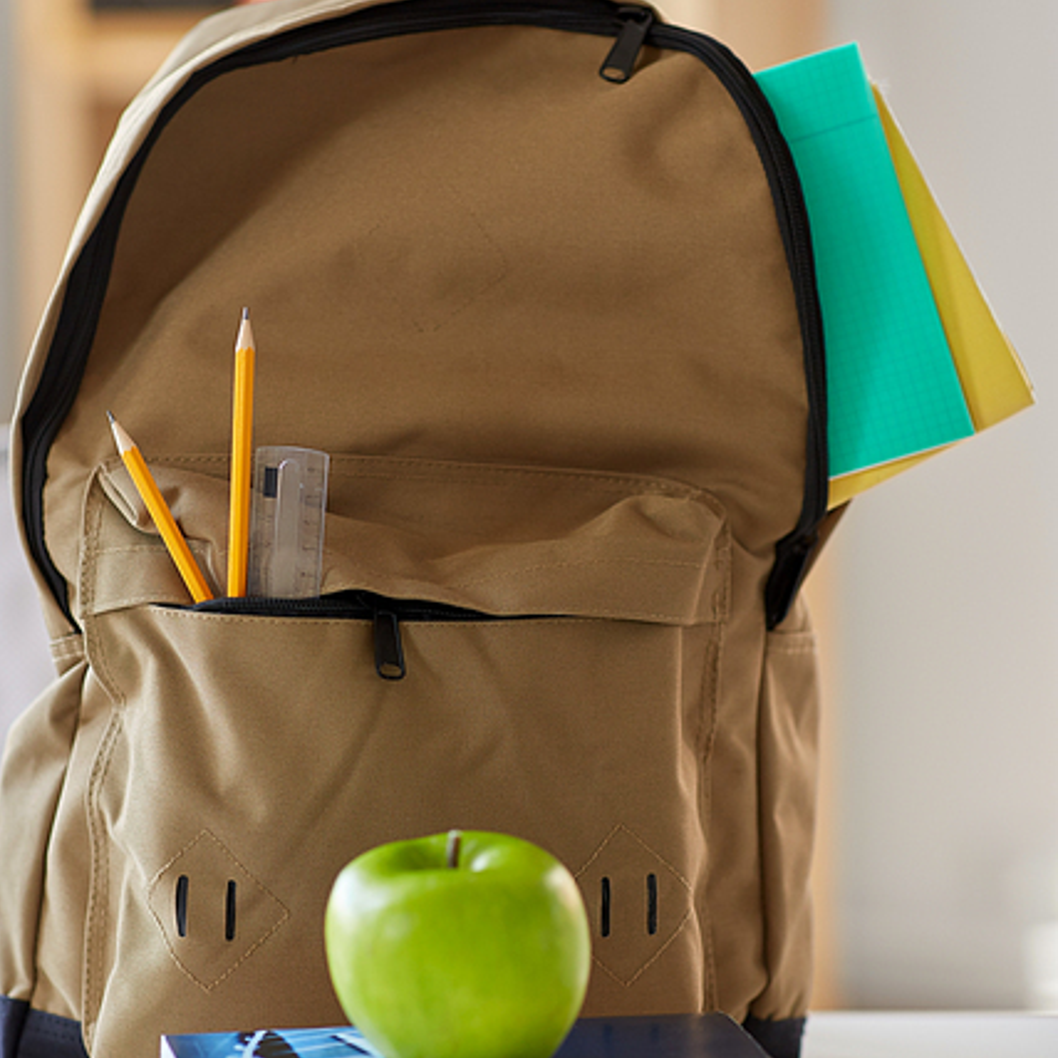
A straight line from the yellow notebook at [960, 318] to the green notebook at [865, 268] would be 4.2 cm long.
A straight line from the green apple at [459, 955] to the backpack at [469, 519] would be 26.5 cm long.
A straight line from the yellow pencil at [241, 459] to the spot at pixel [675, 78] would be 24.0 cm long.
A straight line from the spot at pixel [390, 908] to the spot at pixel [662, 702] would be 20.5 cm long.
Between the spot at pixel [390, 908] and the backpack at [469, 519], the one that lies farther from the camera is the backpack at [469, 519].
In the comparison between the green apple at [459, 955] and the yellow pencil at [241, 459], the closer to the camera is the green apple.
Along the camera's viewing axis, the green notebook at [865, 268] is 100.0 cm out.
